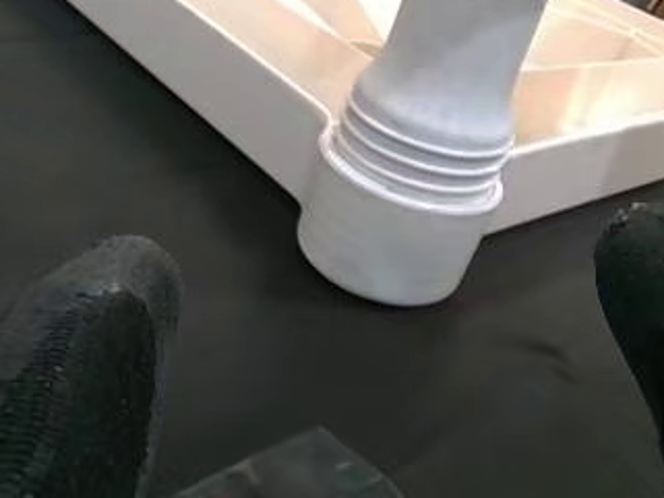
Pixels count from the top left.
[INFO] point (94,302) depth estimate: 8.0 centimeters
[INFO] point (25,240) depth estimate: 25.1 centimeters
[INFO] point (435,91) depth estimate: 23.1 centimeters
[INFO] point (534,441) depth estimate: 23.9 centimeters
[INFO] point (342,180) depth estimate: 24.2 centimeters
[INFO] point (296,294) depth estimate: 26.6 centimeters
